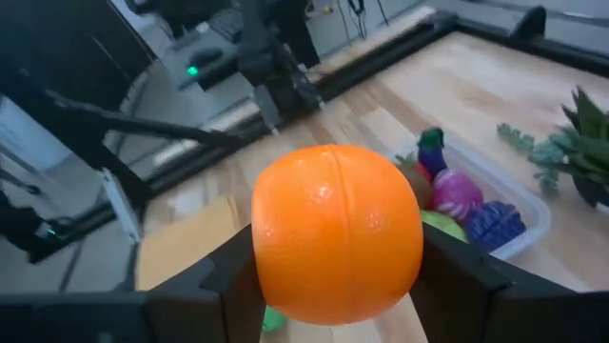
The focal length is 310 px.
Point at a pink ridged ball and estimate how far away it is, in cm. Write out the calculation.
Pixel: (458, 193)
Edges: (438, 211), (470, 178)
Apparent size = sqrt((470 - 438)**2 + (211 - 178)**2) = 46 px
Physical size ~ 4.8 cm
Distance = focal length * physical size / apparent size = 310 * 4.8 / 46 = 32.3 cm
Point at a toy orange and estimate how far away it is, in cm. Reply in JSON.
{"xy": [337, 232], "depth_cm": 7.1}
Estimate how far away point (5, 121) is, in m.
3.203
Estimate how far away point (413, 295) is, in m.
0.091
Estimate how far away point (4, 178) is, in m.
3.220
